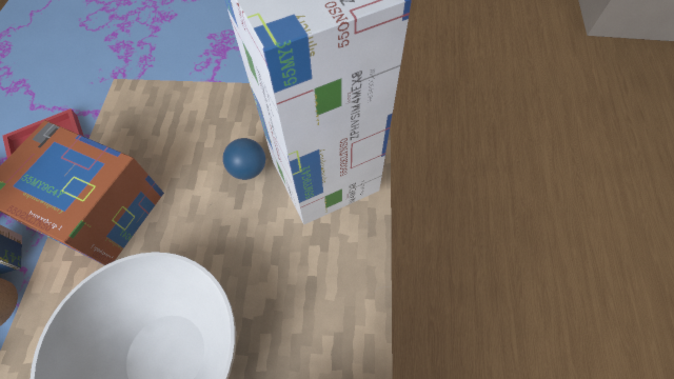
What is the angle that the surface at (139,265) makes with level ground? 75 degrees.
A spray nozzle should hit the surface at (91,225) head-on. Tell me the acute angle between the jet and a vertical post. 90 degrees.
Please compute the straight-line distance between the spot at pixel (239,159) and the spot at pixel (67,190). 0.15 m.
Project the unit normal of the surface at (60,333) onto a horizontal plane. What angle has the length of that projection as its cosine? 15 degrees.
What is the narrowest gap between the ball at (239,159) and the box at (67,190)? 0.07 m.
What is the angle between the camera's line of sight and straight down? 28 degrees.
